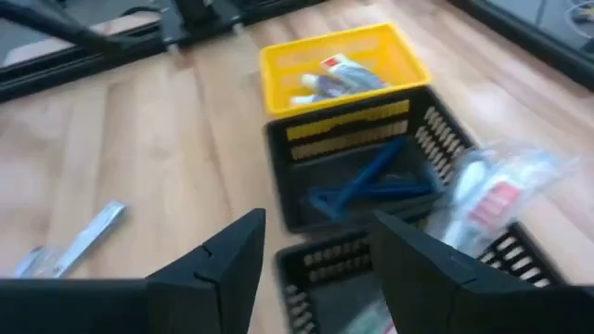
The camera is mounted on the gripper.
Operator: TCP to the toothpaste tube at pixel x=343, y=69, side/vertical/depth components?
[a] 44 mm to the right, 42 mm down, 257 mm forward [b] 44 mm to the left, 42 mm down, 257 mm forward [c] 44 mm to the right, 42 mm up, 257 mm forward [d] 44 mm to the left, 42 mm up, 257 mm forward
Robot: c
